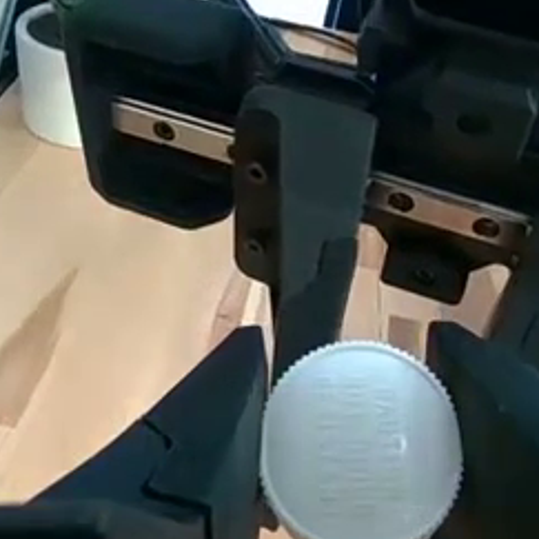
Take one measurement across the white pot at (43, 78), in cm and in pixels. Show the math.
Physical span ≈ 9.7 cm
Opposite edges: (32, 10), (54, 143)
Span in pixels = √((54 − 32)² + (143 − 10)²) = 135 px
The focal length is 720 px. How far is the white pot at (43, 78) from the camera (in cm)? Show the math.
Depth = focal length × physical span ÷ span in pixels = 720 × 9.7 ÷ 135 = 51.7 cm
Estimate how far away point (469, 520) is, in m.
0.08
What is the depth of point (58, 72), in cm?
50.1
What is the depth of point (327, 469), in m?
0.09
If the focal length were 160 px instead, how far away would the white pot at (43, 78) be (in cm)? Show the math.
Depth = focal length × physical span ÷ span in pixels = 160 × 9.7 ÷ 135 = 11.5 cm
